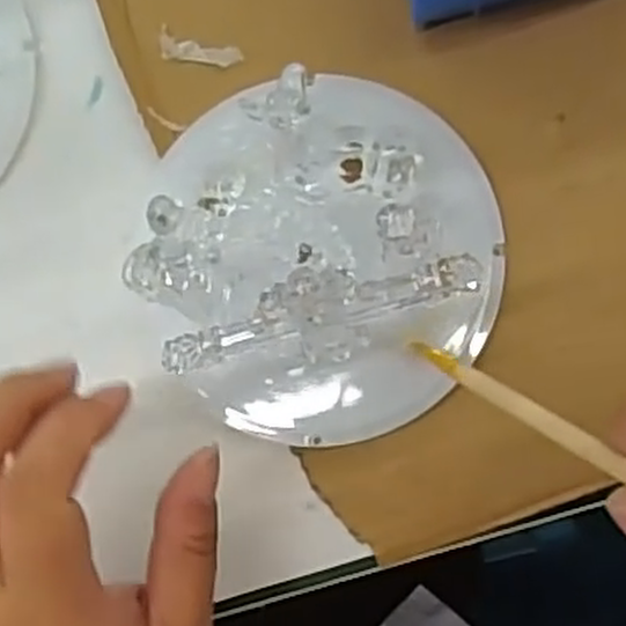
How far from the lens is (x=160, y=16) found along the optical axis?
351mm

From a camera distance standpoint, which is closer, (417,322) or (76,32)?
(417,322)

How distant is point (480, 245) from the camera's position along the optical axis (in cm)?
32.6

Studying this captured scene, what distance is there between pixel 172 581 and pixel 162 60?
0.20 metres

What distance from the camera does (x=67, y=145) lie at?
35.0 cm

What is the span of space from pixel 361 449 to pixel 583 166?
0.13 m

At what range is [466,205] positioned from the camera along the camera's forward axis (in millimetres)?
326

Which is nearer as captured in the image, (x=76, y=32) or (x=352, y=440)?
(x=352, y=440)

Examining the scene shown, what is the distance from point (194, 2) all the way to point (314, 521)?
199mm

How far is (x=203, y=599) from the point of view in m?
0.26

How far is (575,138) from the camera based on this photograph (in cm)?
33.5

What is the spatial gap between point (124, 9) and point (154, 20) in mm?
13

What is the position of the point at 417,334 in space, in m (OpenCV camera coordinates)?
(0.035, 0.008, 0.317)

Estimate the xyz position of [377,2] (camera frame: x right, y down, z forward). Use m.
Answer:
(0.024, -0.114, 0.344)

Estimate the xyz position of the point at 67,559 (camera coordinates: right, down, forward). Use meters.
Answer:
(-0.064, 0.064, 0.234)

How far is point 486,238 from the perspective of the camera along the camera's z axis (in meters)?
0.33

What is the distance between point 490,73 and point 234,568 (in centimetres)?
20.0

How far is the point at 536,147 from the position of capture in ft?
1.10

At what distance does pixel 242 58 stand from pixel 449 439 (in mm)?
159

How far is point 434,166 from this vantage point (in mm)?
326
